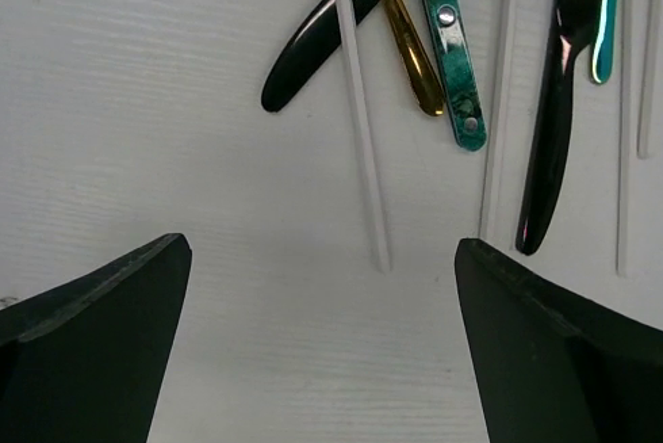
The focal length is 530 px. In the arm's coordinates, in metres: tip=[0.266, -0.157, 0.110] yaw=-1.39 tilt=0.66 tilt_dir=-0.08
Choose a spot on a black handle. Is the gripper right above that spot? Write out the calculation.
Black handle: at (321, 44)
Spot straight below the gripper: (290, 178)
Gap right in the picture ≈ 0.012 m
Gap up in the picture ≈ 0.057 m
Picture right, in the arm's axes = (cos(yaw), sin(yaw)) = (cos(-1.39), sin(-1.39)) = (0.180, -0.984)
Picture up, in the arm's axes = (-sin(yaw), cos(yaw)) = (0.984, 0.180)
Move = gap right × picture right + gap up × picture up = 0.012 × (0.180, -0.984) + 0.057 × (0.984, 0.180) = (0.058, -0.002) m
Goal = tip + move = (0.266, -0.157) + (0.058, -0.002) = (0.324, -0.159) m
Length of the move = √(0.058² + (-0.002)²) = 0.058 m
Lined up (within 0.02 m)? 0.058 ≥ 0.02, so no
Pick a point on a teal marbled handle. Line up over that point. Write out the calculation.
Teal marbled handle: at (441, 4)
Spot straight below the gripper: (290, 178)
Gap right in the picture ≈ 0.058 m
Gap up in the picture ≈ 0.072 m
Picture right, in the arm's axes = (cos(yaw), sin(yaw)) = (cos(-1.39), sin(-1.39)) = (0.180, -0.984)
Picture up, in the arm's axes = (-sin(yaw), cos(yaw)) = (0.984, 0.180)
Move = gap right × picture right + gap up × picture up = 0.058 × (0.180, -0.984) + 0.072 × (0.984, 0.180) = (0.081, -0.044) m
Goal = tip + move = (0.266, -0.157) + (0.081, -0.044) = (0.347, -0.201) m
Length of the move = √(0.081² + (-0.044)²) = 0.092 m
Lined up already (within 0.02 m)? 0.092 ≥ 0.02, so no
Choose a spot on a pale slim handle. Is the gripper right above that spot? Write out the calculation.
Pale slim handle: at (353, 98)
Spot straight below the gripper: (290, 178)
Gap right in the picture ≈ 0.027 m
Gap up in the picture ≈ 0.035 m
Picture right, in the arm's axes = (cos(yaw), sin(yaw)) = (cos(-1.39), sin(-1.39)) = (0.180, -0.984)
Picture up, in the arm's axes = (-sin(yaw), cos(yaw)) = (0.984, 0.180)
Move = gap right × picture right + gap up × picture up = 0.027 × (0.180, -0.984) + 0.035 × (0.984, 0.180) = (0.039, -0.020) m
Goal = tip + move = (0.266, -0.157) + (0.039, -0.020) = (0.305, -0.177) m
Length of the move = √(0.039² + (-0.020)²) = 0.044 m
Lined up (within 0.02 m)? 0.044 ≥ 0.02, so no
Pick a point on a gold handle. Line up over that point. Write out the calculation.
Gold handle: at (407, 42)
Spot straight below the gripper: (290, 178)
Gap right in the picture ≈ 0.047 m
Gap up in the picture ≈ 0.057 m
Picture right, in the arm's axes = (cos(yaw), sin(yaw)) = (cos(-1.39), sin(-1.39)) = (0.180, -0.984)
Picture up, in the arm's axes = (-sin(yaw), cos(yaw)) = (0.984, 0.180)
Move = gap right × picture right + gap up × picture up = 0.047 × (0.180, -0.984) + 0.057 × (0.984, 0.180) = (0.065, -0.036) m
Goal = tip + move = (0.266, -0.157) + (0.065, -0.036) = (0.331, -0.193) m
Length of the move = √(0.065² + (-0.036)²) = 0.074 m
Lined up already (within 0.02 m)? 0.074 ≥ 0.02, so no
